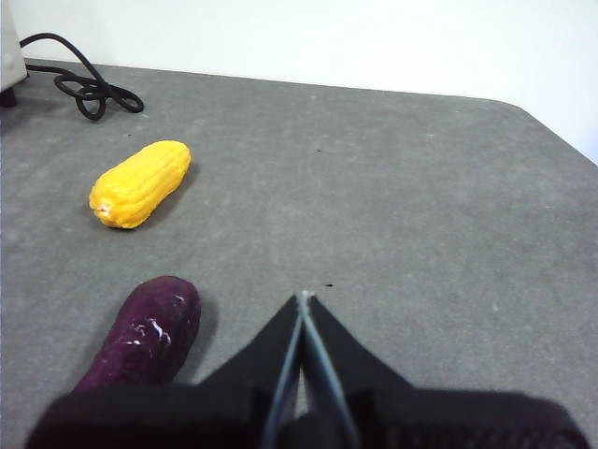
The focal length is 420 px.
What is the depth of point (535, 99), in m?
0.760
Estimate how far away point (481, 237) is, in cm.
39.0
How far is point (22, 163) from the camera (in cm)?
41.8
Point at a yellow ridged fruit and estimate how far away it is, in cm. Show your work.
Location: (125, 195)
Edges: (123, 162), (161, 201)
Span in the image = √((161 − 123)² + (201 − 162)²) = 54 px
Real span ≈ 4.3 cm
Depth = focal length × real span / span in the image = 420 × 4.3 / 54 = 33.4 cm
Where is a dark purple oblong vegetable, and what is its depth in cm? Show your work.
Location: (152, 334)
Edges: (113, 325), (181, 365)
Span in the image = √((181 − 113)² + (365 − 325)²) = 79 px
Real span ≈ 4.1 cm
Depth = focal length × real span / span in the image = 420 × 4.1 / 79 = 21.8 cm
